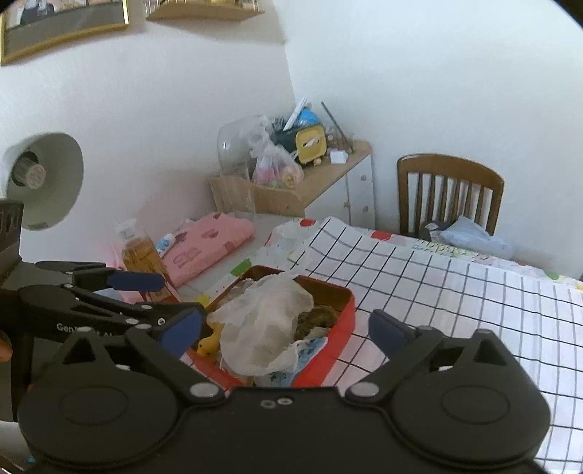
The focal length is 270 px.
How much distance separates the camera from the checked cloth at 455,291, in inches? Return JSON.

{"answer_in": 15.0}

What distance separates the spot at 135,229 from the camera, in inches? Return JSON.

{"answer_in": 16.0}

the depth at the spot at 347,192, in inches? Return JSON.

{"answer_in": 36.9}

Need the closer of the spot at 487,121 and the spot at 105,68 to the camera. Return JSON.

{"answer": "spot at 105,68"}

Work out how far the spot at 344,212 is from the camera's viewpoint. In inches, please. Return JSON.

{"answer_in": 37.1}

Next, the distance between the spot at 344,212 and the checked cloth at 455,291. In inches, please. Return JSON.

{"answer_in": 23.7}

